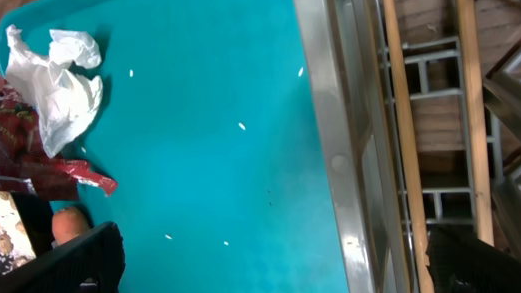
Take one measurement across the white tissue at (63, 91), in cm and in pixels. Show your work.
Actual size: about 6.1 cm
Edge pixels: (19, 91), (101, 91)
Size in pixels = 101 - 19 = 82 px
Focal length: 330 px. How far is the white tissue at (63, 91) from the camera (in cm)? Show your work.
Depth = focal length * actual size / size in pixels = 330 * 6.1 / 82 = 24.5 cm
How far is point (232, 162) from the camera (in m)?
0.235
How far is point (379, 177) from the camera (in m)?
0.135
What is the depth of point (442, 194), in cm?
17.8
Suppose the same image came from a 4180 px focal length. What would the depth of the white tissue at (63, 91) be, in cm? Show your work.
Depth = focal length * actual size / size in pixels = 4180 * 6.1 / 82 = 311.0 cm
